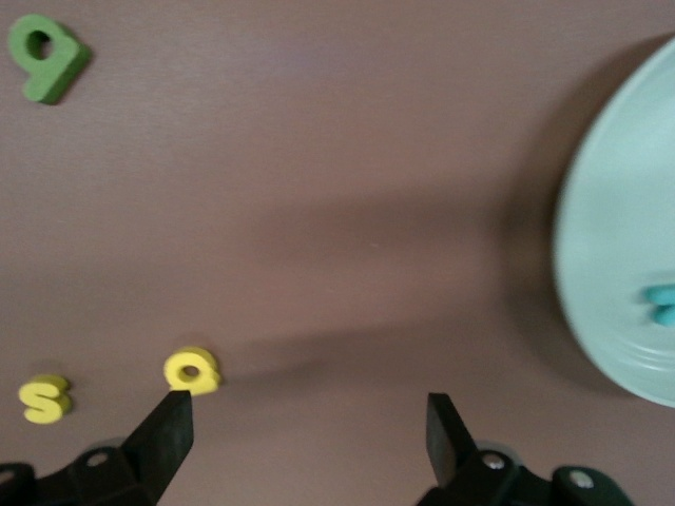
If the end effector should aim straight at the round pale mint-green plate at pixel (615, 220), what in-plane move is needed? In inches, please.

right by 5.9 and up by 2.8

Project the fingertip-to-round pale mint-green plate vector onto the approach axis: how long is it? In inches, please.

1.8

